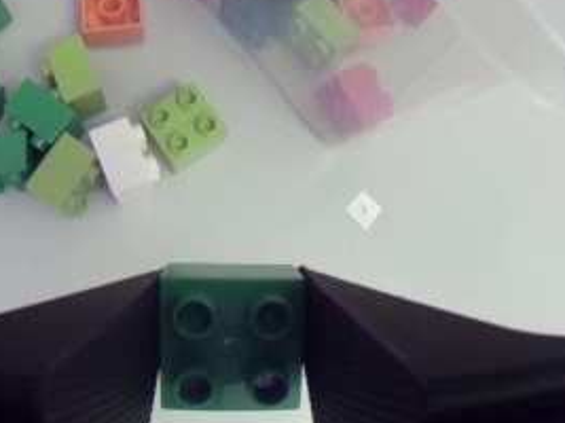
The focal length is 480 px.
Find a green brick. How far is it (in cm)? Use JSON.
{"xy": [185, 127], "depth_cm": 22.8}
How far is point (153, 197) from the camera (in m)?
0.24
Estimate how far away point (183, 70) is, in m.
0.26
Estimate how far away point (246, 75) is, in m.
0.26
